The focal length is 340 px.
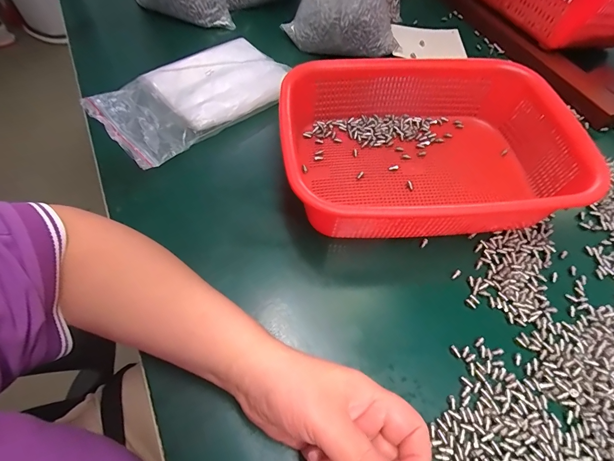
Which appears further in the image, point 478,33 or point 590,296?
point 478,33

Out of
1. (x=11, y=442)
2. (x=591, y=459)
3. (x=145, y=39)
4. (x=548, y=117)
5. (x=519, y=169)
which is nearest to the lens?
(x=11, y=442)

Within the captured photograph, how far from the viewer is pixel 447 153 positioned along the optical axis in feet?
1.29

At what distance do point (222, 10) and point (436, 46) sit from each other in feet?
1.08

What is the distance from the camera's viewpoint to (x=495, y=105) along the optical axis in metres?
0.40

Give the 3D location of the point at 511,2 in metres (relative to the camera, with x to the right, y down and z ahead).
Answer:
(0.292, -0.326, 0.491)

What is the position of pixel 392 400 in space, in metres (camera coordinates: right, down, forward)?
(0.052, 0.104, 0.210)

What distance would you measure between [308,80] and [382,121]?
10.6 centimetres

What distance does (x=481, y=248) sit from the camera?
0.34 meters

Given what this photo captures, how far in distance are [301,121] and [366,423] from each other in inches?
12.26

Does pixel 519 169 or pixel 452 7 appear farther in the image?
pixel 452 7

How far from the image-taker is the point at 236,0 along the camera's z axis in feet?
1.72

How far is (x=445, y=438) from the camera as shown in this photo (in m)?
0.25

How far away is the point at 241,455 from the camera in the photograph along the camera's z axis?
241 mm

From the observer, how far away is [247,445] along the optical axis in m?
0.24

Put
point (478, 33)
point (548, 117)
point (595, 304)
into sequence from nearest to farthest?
point (595, 304) < point (548, 117) < point (478, 33)

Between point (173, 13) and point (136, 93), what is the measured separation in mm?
256

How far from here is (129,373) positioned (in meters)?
0.45

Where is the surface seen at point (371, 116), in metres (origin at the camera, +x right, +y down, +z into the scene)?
(0.079, -0.138, 0.416)

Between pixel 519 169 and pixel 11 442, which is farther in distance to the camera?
pixel 519 169

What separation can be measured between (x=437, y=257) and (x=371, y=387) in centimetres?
16.2

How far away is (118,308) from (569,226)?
1.386 ft

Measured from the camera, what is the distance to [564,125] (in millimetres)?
341
